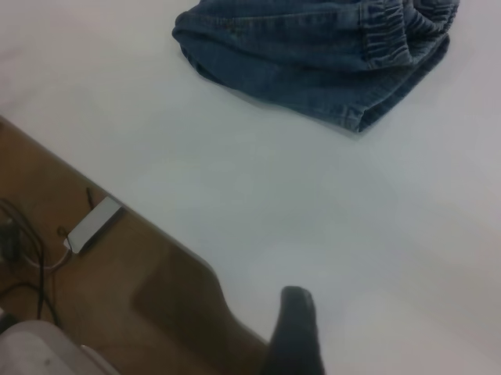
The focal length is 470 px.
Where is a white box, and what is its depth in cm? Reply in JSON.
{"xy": [94, 225], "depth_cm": 142.0}
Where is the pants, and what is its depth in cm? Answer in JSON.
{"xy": [313, 55], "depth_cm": 51.1}
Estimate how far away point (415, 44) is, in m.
0.510
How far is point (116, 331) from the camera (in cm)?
129.2
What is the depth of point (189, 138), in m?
0.518
